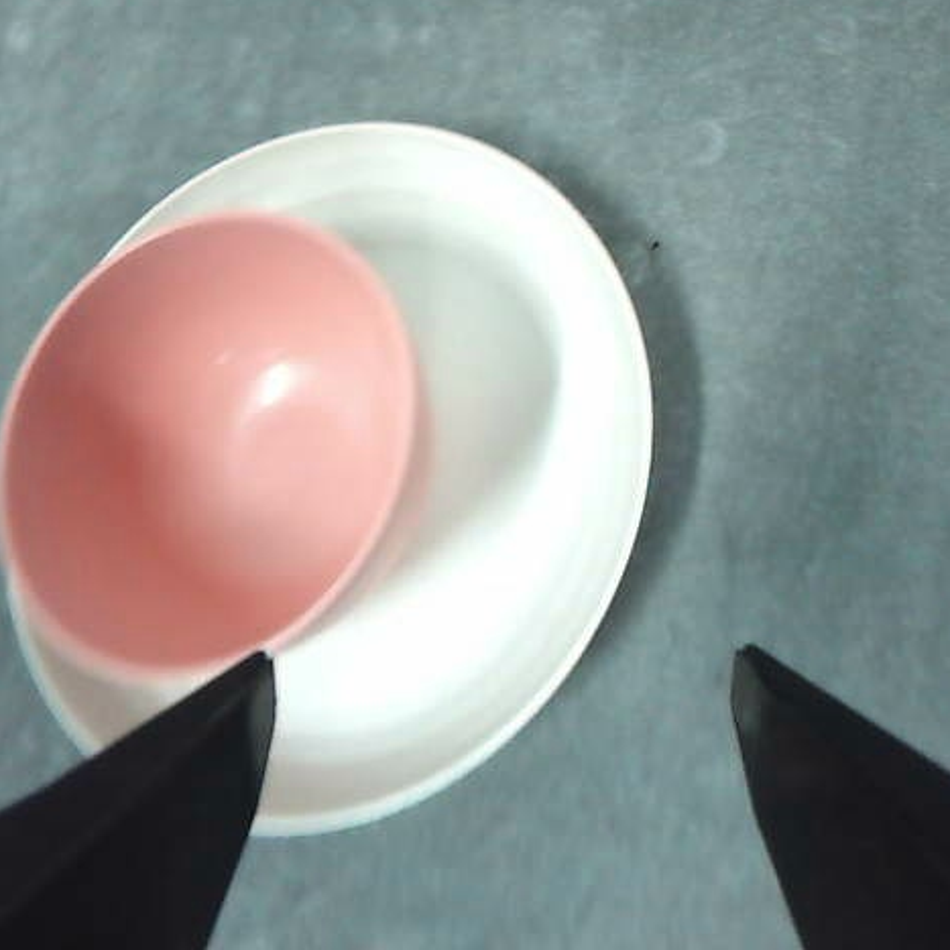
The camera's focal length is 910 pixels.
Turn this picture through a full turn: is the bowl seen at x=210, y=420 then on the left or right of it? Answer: left
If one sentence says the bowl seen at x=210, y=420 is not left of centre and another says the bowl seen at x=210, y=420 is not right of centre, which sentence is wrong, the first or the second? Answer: the first
